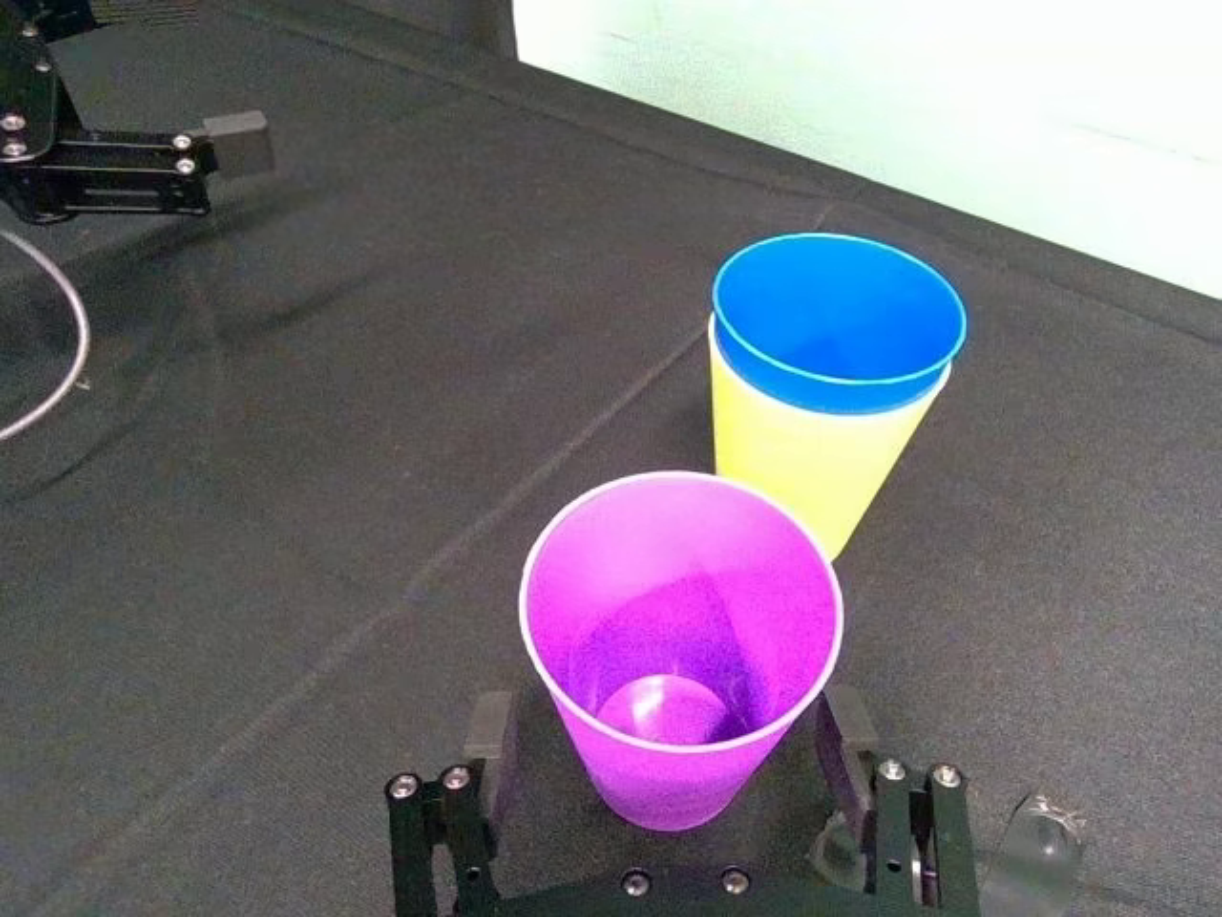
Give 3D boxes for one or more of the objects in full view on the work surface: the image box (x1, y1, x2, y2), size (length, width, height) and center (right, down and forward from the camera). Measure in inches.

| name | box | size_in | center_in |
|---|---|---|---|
| purple plastic cup | [519, 472, 842, 831] | [2.4, 2.4, 3.3] | [0.6, 2.1, 7.0] |

